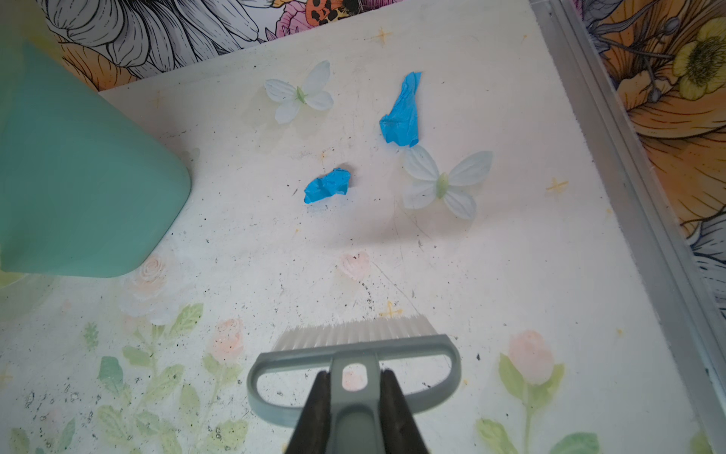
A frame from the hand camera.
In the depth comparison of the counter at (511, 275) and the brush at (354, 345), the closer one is the brush.
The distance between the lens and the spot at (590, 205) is 27.5 centimeters.
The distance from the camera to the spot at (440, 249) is 29.0 centimeters.
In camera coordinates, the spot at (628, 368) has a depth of 23.7 centimeters.
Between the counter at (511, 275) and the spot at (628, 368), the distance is 12.2 centimeters.
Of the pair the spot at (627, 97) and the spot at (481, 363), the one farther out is the spot at (627, 97).
